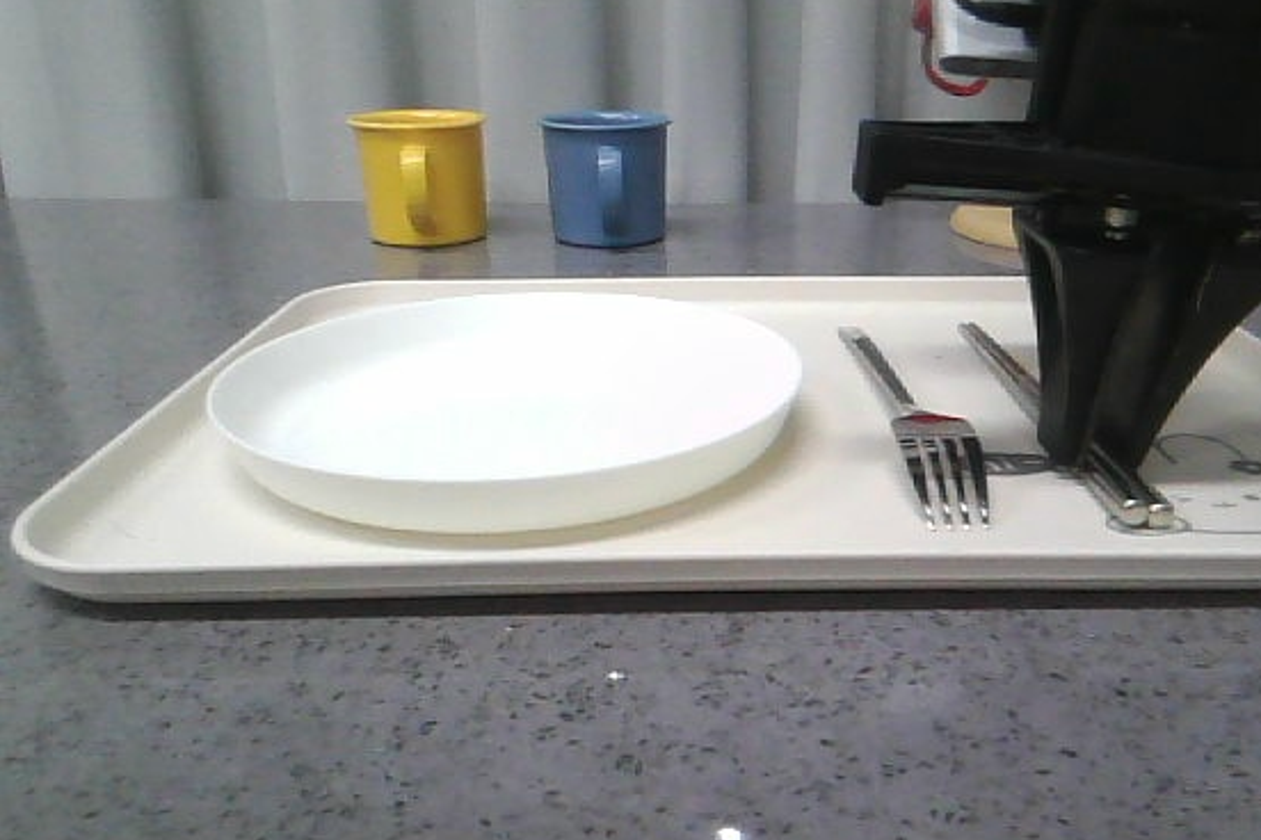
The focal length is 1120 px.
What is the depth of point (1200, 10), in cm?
26.3
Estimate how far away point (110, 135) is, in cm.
75.7
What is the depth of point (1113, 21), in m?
0.277
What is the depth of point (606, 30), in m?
0.799
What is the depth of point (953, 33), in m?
0.351
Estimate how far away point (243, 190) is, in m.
0.838
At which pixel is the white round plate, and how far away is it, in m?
(311, 416), 0.376 m
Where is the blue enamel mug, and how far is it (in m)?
(606, 170), 0.600 m
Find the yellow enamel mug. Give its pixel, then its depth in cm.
(421, 167), 60.6 cm
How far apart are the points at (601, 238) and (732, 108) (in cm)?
18.3
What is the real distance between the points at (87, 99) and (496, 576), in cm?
67.6
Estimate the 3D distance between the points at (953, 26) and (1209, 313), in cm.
12.5
